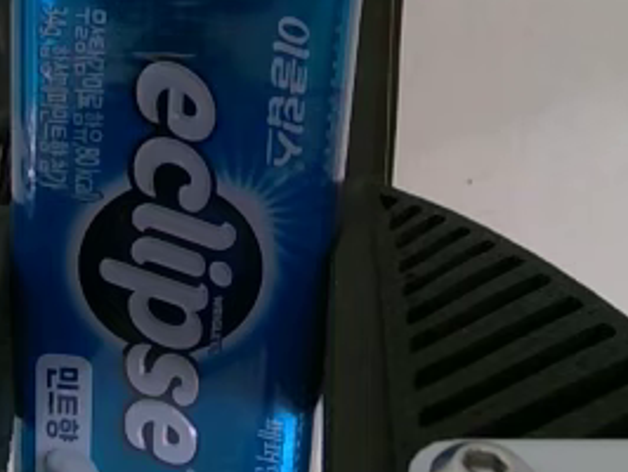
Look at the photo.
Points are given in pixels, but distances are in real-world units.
1. need distance the point at (527, 244) to the point at (572, 395)
Approximately 8.7 centimetres
2. Looking at this photo, what's the depth of the point at (435, 107)?
Approximately 16.1 centimetres
3. What's the depth of the point at (449, 8) in this frame?
Approximately 15.7 centimetres
4. Need depth of the blue box at pixel (178, 267) from the camera.
Approximately 10.9 centimetres
5. Looking at this photo, what's the depth of the point at (282, 263)?
Approximately 11.1 centimetres
6. Compute the depth difference, the point at (527, 244) minus the point at (289, 260).
Approximately 6.1 centimetres
